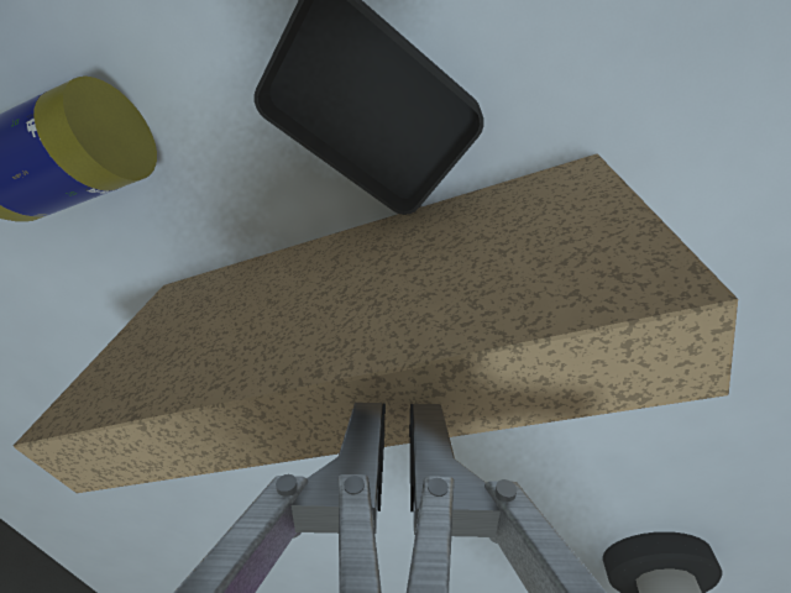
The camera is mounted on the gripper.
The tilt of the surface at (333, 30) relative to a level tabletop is 0 degrees.
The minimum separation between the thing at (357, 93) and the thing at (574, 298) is 0.2 inches.
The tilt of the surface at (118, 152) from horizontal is 90 degrees.
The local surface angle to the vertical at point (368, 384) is 89 degrees.
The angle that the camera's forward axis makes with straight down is 36 degrees.
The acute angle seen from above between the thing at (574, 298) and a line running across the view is 20 degrees.
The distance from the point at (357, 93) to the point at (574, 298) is 4.9 inches.
